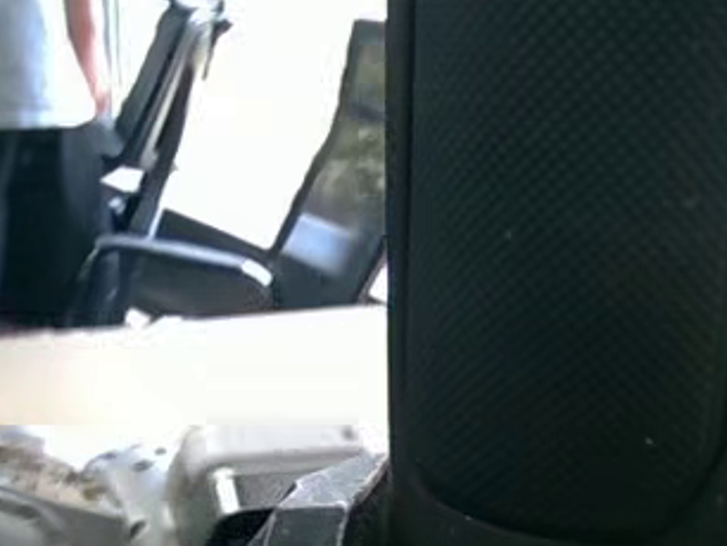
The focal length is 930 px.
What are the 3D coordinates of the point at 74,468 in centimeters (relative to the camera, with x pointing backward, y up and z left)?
(-30.1, -6.1, 8.9)

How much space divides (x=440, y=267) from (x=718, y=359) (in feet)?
0.066

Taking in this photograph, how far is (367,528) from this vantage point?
80 mm

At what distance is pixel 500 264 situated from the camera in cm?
6.3

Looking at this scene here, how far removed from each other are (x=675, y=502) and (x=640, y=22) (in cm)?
3.2

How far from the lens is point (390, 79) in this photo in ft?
0.227

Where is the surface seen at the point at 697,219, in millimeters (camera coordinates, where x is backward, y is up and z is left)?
(-59, 4, -22)

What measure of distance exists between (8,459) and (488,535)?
267mm

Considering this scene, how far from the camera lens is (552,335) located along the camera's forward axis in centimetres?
6.2

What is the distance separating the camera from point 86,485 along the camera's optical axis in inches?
11.65

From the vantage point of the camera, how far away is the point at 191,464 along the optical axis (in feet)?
0.894

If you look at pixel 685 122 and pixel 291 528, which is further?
pixel 291 528

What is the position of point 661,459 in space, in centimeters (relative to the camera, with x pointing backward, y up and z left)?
(-6.1, -1.3, -2.1)

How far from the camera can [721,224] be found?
5.8 centimetres

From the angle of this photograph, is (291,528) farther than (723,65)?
Yes

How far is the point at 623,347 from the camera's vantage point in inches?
2.38

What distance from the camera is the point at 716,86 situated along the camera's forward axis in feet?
0.188

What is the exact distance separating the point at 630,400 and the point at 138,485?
0.837 ft

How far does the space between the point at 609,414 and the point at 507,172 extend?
0.69 inches

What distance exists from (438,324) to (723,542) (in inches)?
1.03
